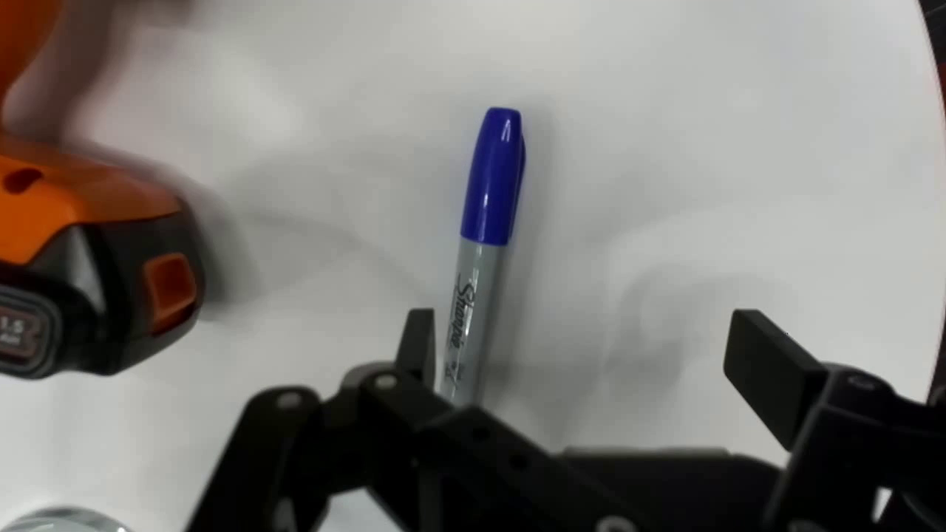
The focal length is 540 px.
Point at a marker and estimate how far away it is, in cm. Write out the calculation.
Location: (480, 254)
Opposite edges: (458, 252), (505, 260)
Size in the image = sqrt((505 - 458)^2 + (260 - 252)^2) = 48 px
True size ≈ 1.8 cm
Distance from the camera = focal length * true size / size in the image = 540 * 1.8 / 48 = 20.2 cm
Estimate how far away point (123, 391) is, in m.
0.23
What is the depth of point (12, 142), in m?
0.17
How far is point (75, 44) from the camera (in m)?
0.20
